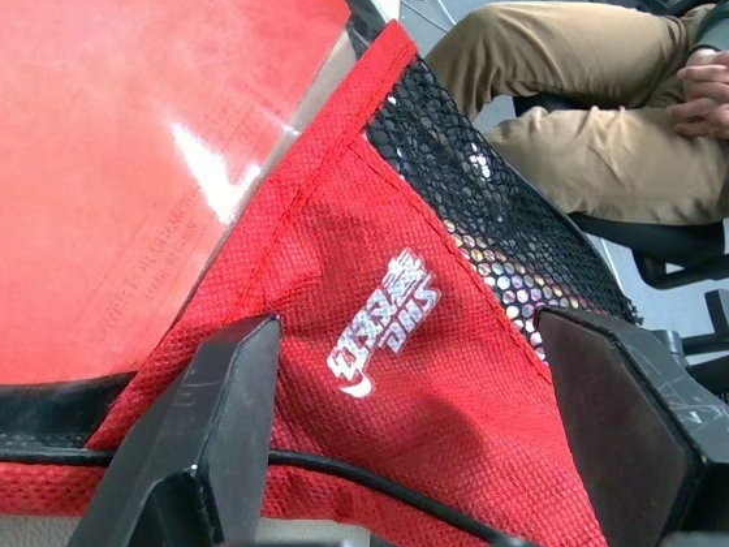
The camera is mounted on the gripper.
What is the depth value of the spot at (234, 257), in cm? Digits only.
10.4

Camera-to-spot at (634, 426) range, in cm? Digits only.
7.2

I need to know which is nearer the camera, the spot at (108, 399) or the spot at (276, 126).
spot at (108, 399)

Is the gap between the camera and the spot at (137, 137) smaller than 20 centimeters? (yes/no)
yes

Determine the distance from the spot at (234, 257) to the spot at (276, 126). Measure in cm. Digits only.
3.7

